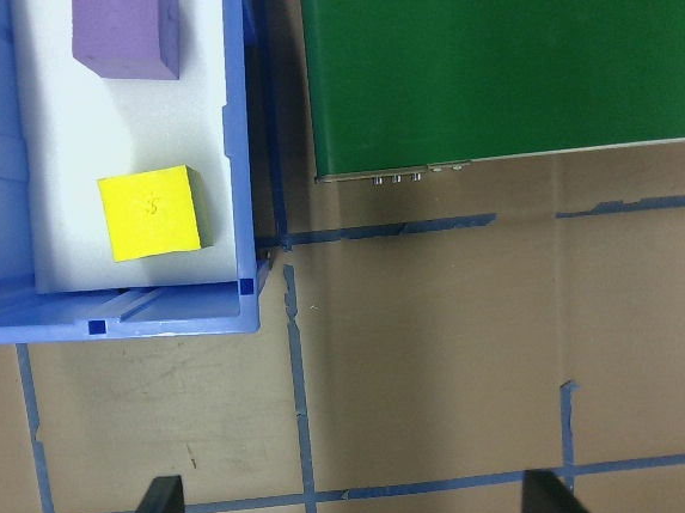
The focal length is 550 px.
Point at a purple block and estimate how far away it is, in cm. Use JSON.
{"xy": [126, 38], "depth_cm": 37.7}
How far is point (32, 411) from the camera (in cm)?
50.2
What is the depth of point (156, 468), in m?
0.509
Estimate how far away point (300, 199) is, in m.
0.477
